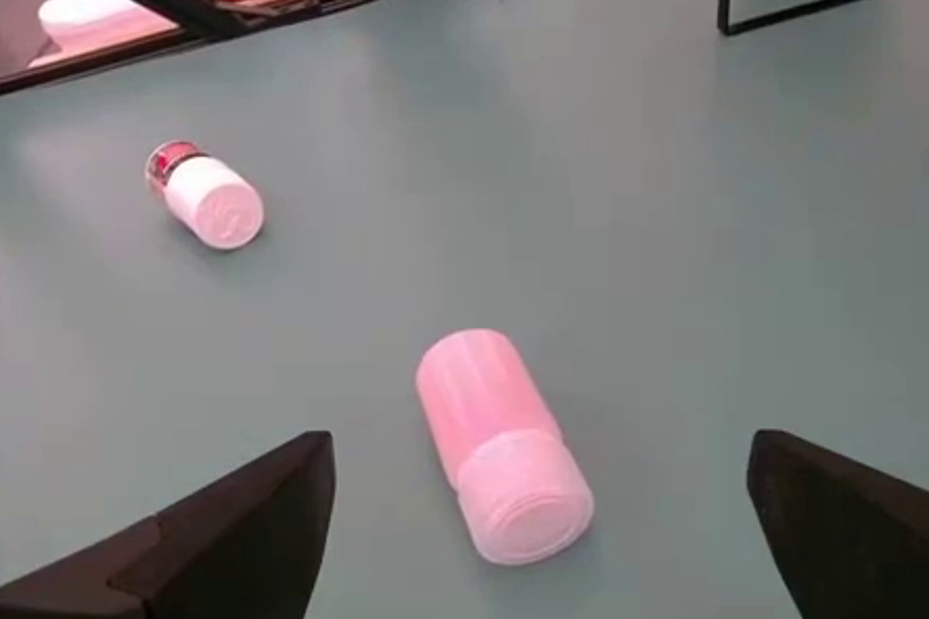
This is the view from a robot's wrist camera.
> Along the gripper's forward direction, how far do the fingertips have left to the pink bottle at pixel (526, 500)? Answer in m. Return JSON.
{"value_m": 0.043}
